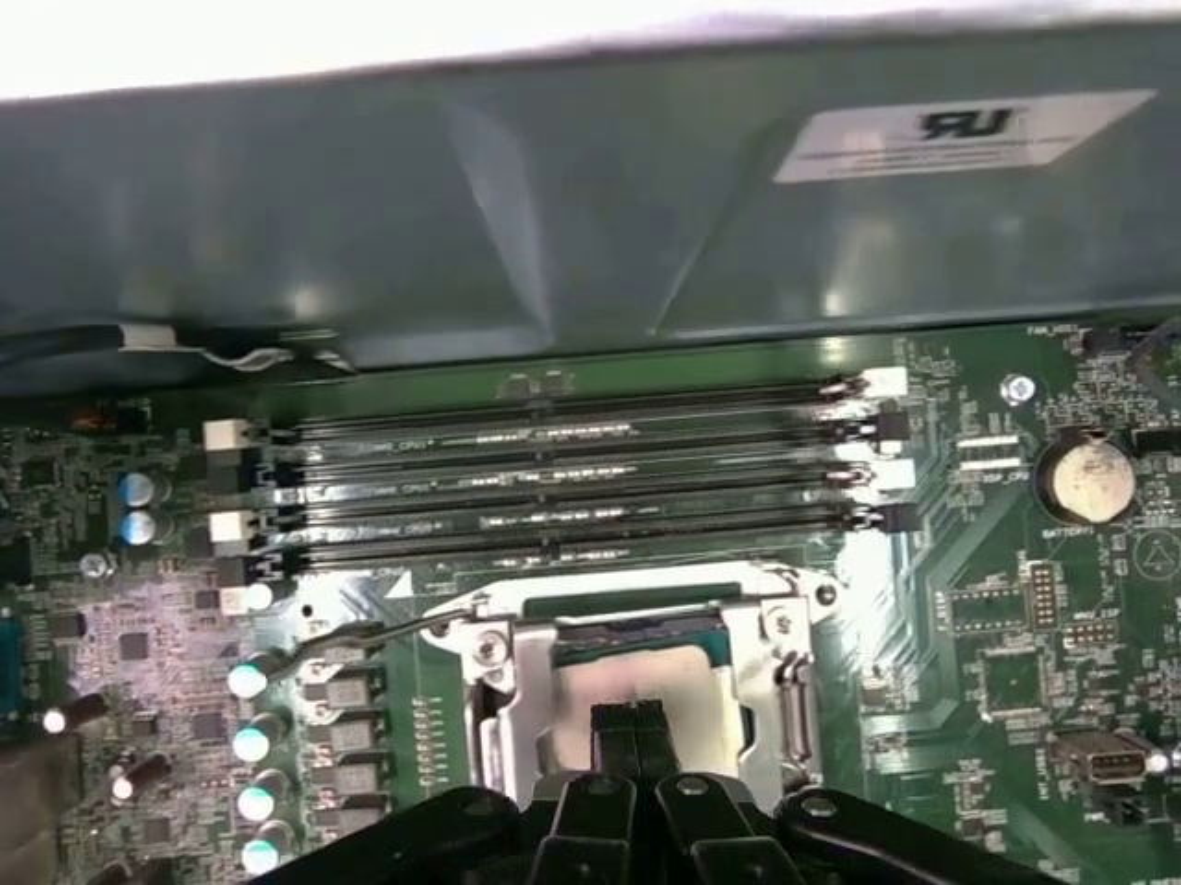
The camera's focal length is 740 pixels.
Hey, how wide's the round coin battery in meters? about 0.023 metres
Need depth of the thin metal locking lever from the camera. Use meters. about 0.177 metres
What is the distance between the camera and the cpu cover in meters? about 0.174 metres
